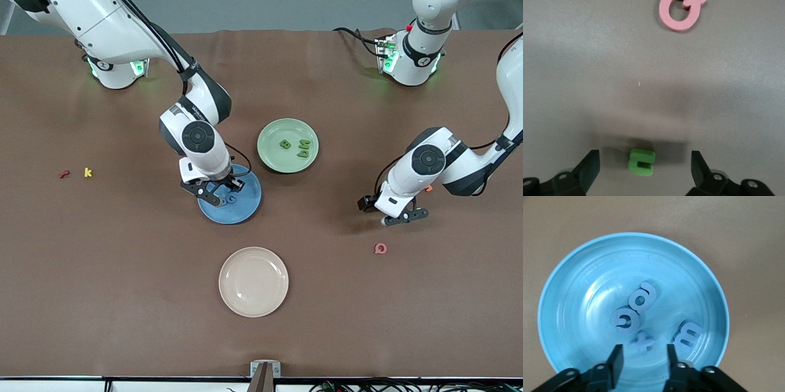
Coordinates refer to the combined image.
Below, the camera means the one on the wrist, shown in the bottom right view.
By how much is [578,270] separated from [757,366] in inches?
9.76

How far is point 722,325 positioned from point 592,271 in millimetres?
149

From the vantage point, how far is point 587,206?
6.45 inches

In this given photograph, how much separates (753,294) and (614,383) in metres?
0.174

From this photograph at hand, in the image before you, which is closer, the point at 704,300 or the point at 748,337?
the point at 704,300

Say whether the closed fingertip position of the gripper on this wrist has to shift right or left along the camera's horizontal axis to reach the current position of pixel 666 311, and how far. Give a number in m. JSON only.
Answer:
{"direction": "right", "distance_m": 0.023}

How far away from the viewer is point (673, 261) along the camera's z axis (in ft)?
0.533

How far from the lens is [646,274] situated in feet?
0.559

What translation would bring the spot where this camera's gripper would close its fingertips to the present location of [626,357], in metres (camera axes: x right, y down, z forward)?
(-0.023, 0.017, 0.028)

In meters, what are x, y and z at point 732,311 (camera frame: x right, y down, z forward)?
(0.093, 0.021, 0.189)

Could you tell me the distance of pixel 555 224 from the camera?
0.550 ft

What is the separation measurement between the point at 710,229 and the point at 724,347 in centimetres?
12.7

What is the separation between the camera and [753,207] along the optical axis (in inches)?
6.43

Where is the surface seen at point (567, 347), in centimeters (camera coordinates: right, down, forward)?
(-9.8, 6.0, 17.8)

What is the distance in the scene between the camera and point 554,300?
0.533 feet

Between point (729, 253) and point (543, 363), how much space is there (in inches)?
10.49

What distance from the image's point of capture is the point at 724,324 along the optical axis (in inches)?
6.47

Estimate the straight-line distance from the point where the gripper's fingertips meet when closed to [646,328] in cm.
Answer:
2.9

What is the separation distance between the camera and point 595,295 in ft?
0.571

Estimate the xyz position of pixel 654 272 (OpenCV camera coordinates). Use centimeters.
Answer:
(-0.1, -2.4, 17.0)

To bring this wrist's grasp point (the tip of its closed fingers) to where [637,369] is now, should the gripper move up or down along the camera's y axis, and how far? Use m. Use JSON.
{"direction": "down", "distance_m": 0.034}

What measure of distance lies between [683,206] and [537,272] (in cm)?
17.7

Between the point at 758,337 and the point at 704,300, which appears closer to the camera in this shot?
the point at 704,300

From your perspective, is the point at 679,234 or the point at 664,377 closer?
the point at 679,234

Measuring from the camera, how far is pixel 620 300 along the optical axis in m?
0.176
